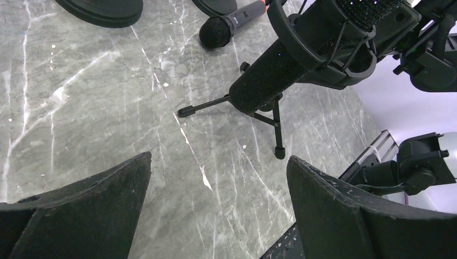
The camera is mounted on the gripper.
Measured against the claw, the small tripod stand near 276,126 lies right.
Projected onto the approach axis, the distance from the fingertips to the small tripod stand near 276,126 comes to 144 millimetres.
